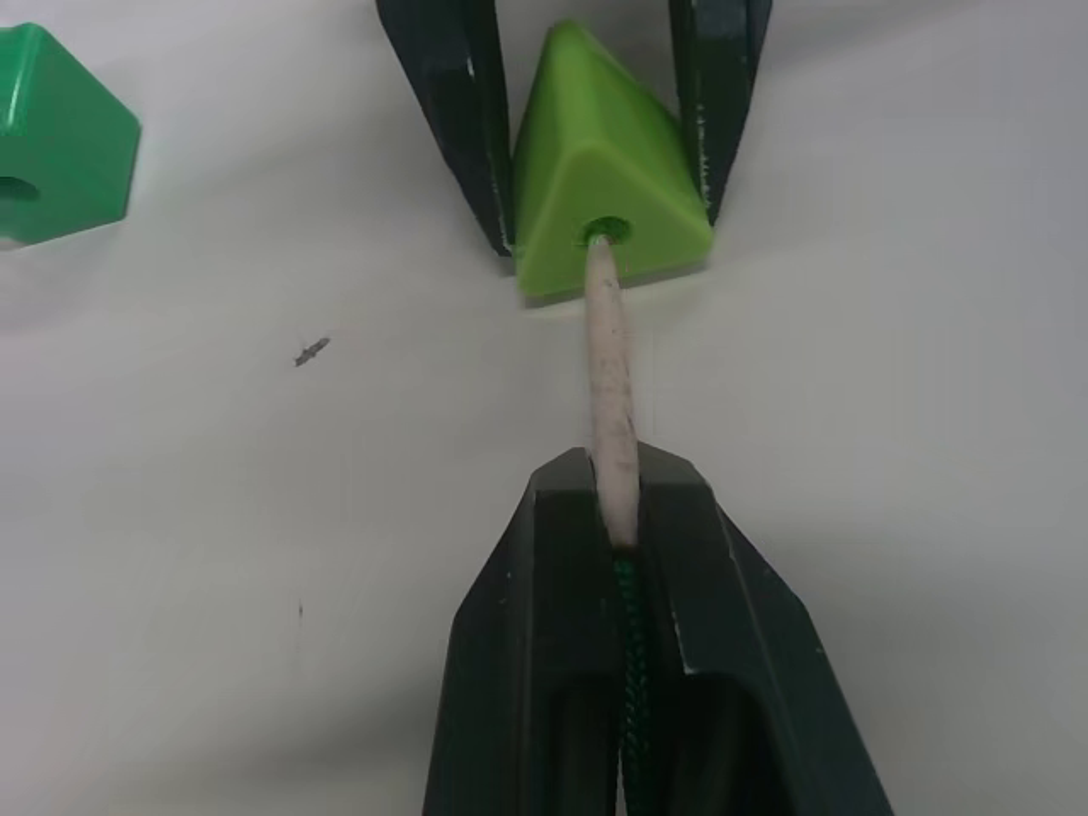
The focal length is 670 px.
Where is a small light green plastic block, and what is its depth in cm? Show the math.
Position in the image: (70, 140)
Edge pixels: (70, 55), (70, 232)
Size in the image = 232 − 55 = 177 px
Physical size ≈ 3.8 cm
Distance = focal length × physical size / size in the image = 670 × 3.8 / 177 = 14.4 cm
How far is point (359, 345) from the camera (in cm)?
12.4
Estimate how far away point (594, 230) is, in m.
0.10
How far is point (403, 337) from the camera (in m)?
0.12
